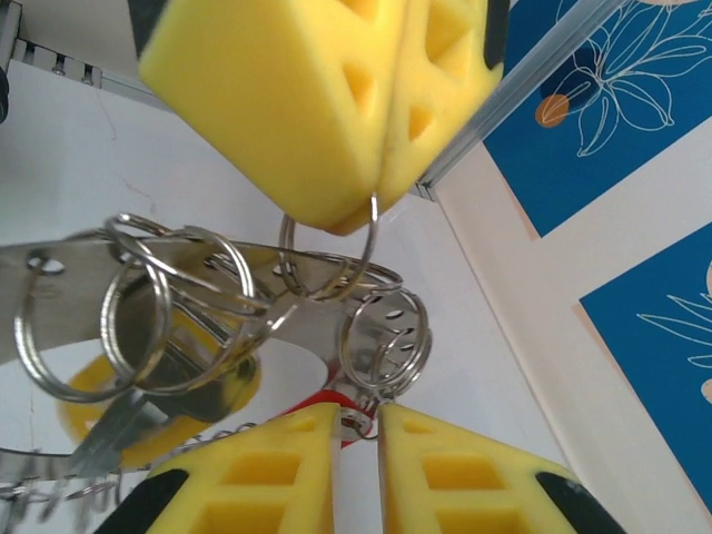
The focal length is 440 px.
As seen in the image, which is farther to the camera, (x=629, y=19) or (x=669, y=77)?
(x=629, y=19)

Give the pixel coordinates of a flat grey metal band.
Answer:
(223, 267)

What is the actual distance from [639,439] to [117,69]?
894mm

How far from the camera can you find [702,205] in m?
0.585

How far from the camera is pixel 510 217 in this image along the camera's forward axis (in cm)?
81.4

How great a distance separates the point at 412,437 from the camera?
0.074 meters

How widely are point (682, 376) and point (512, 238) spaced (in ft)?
1.100

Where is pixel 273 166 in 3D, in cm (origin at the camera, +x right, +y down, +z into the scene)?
(-1.1, -1.4, 6.1)

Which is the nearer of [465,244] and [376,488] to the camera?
[376,488]

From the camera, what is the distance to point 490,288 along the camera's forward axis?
82.9cm

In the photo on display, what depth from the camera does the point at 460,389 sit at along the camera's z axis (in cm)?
59.3

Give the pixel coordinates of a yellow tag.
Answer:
(142, 448)

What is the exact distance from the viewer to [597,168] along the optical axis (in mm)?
699

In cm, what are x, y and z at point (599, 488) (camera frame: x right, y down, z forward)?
(36.1, 32.6, 63.6)

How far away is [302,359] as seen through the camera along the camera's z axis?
466 millimetres

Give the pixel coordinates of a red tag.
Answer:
[324,397]

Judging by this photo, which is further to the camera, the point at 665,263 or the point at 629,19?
the point at 629,19

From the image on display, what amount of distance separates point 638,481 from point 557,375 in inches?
6.78

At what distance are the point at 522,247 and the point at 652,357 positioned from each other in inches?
10.57

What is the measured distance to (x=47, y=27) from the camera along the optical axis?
1.779 ft
